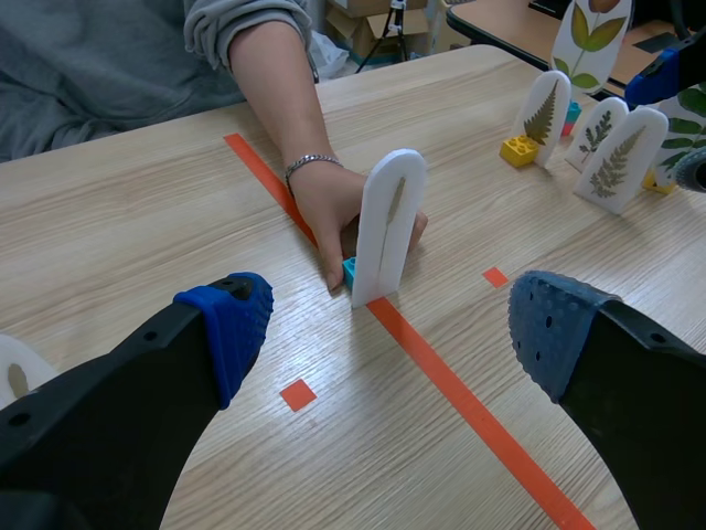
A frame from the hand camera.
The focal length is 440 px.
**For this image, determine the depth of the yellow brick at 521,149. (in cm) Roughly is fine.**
53

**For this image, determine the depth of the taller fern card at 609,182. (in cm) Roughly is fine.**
48

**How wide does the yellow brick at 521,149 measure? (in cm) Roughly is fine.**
4

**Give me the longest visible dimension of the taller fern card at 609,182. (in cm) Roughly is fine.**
11

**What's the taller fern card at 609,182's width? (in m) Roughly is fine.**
0.05

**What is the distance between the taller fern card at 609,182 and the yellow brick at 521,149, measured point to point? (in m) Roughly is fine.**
0.11

